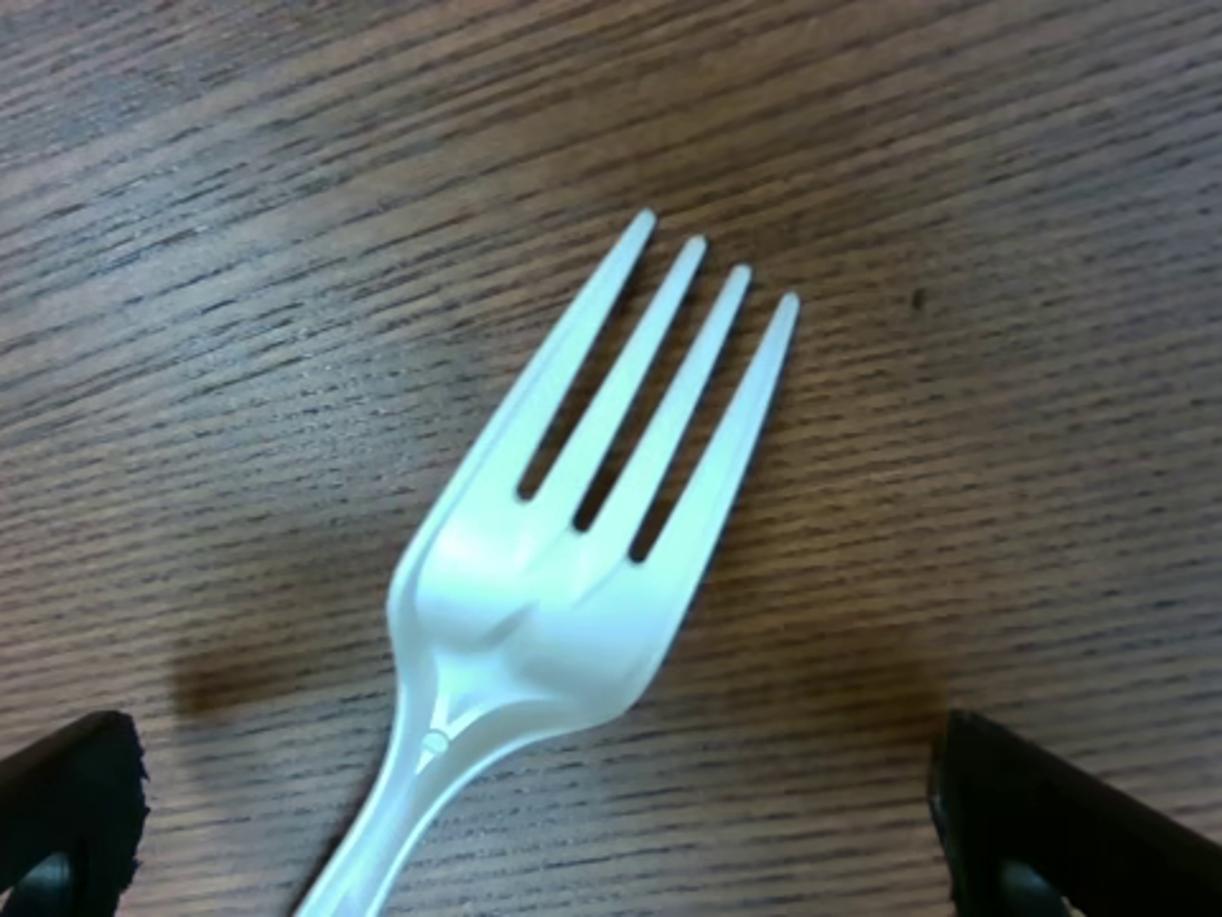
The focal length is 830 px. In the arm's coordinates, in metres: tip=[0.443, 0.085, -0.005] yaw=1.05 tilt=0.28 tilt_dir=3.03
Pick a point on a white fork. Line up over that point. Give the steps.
White fork: pixel (530, 620)
Where the gripper would land: (539, 729)
Error right in the image ≈ 0.000 m
Error up in the image ≈ 0.015 m
Image right, in the arm's axes = (cos(yaw), sin(yaw)) = (cos(1.05), sin(1.05)) = (0.498, 0.867)
Image up, in the arm's axes = (-sin(yaw), cos(yaw)) = (-0.867, 0.498)
Move = error right * image right + error up * image up = 0.000 * (0.498, 0.867) + 0.015 * (-0.867, 0.498) = (-0.013, 0.007) m
Target = tip + move = (0.443, 0.085) + (-0.013, 0.007) = (0.430, 0.092) m
Distance to move = sqrt((-0.013)^2 + 0.007^2) = 0.015 m
Lined up before moving (within 0.02 m)? 0.015 < 0.02, so yes
